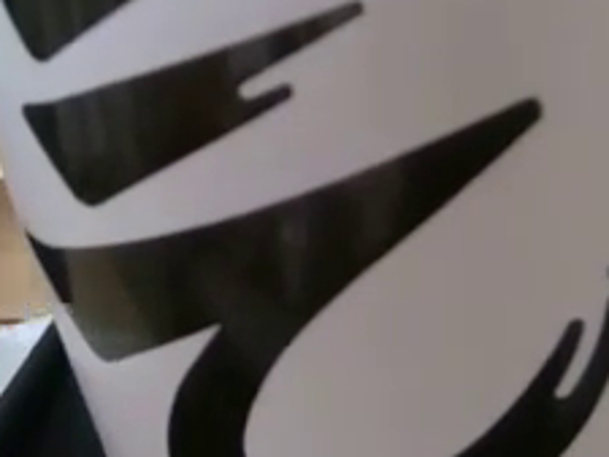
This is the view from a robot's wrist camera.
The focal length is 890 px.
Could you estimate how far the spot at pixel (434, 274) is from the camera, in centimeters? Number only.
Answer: 5.8
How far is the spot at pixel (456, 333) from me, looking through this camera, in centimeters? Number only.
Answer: 6.0
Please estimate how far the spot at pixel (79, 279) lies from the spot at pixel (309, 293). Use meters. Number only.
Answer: 0.019
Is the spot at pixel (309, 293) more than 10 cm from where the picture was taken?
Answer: No
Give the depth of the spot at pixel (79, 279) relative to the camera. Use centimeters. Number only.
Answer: 6.8
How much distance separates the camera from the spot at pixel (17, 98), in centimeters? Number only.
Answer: 6.4
